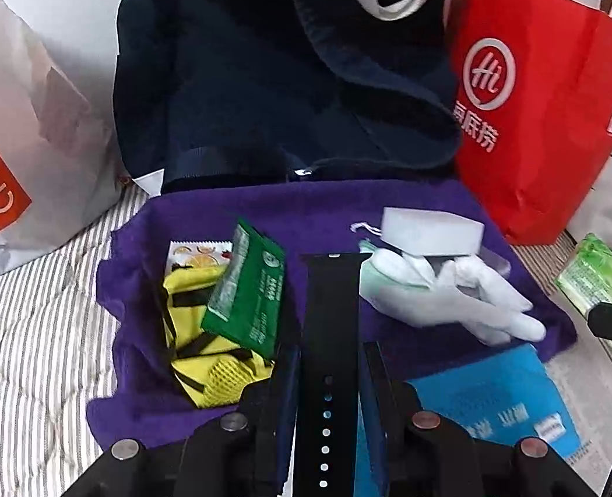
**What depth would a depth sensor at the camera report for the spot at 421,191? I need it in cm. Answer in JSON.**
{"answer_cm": 36.1}

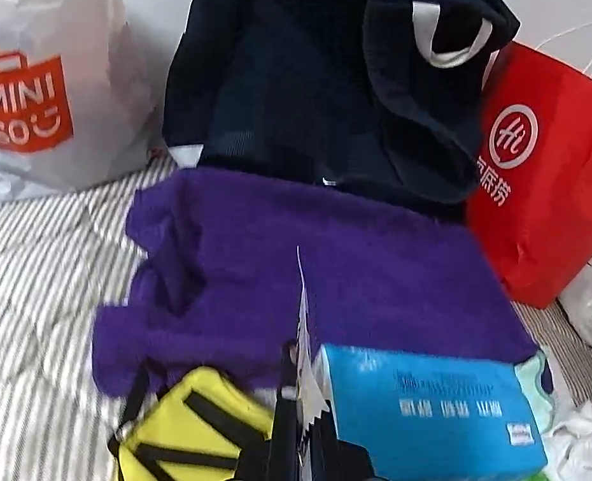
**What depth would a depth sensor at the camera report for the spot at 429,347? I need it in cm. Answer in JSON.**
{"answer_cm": 30.9}

